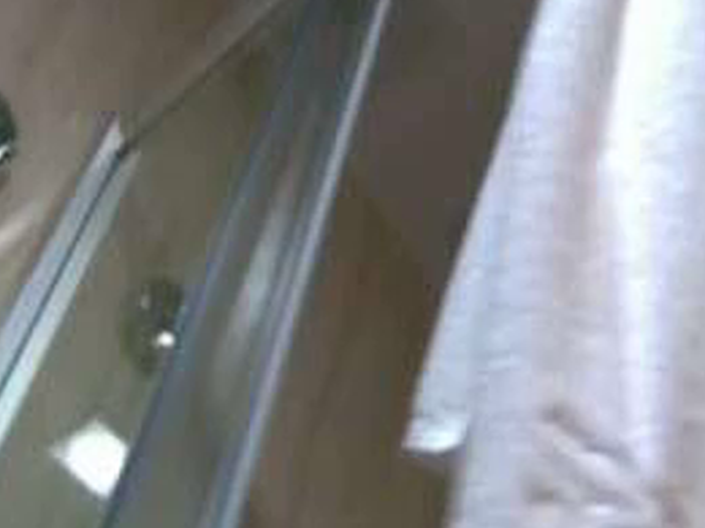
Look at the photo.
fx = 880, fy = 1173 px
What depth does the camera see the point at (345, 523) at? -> 1299 mm
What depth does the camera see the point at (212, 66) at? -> 1075 mm
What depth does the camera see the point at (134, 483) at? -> 597 mm
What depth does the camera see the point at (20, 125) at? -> 1124 mm
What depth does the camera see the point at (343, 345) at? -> 1410 mm
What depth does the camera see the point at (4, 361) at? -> 984 mm
